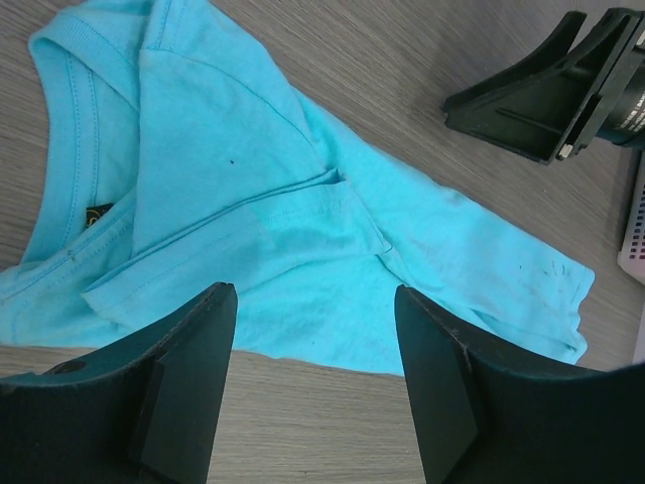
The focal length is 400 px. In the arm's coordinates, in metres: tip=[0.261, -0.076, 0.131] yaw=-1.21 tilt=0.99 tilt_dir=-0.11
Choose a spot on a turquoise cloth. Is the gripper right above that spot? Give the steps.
Turquoise cloth: at (236, 184)
Going straight down, the gripper lands at: (223, 270)
Error right in the image ~ 0.009 m
Error up in the image ~ 0.050 m
Image right, in the arm's axes = (cos(yaw), sin(yaw)) = (cos(-1.21), sin(-1.21)) = (0.353, -0.936)
Image up, in the arm's axes = (-sin(yaw), cos(yaw)) = (0.936, 0.353)
Move = error right * image right + error up * image up = 0.009 * (0.353, -0.936) + 0.050 * (0.936, 0.353) = (0.050, 0.009) m
New position = tip + move = (0.261, -0.076) + (0.050, 0.009) = (0.311, -0.067) m
Length of the move = sqrt(0.050**2 + 0.009**2) = 0.051 m
Lined up (within 0.02 m)? 0.051 >= 0.02, so no
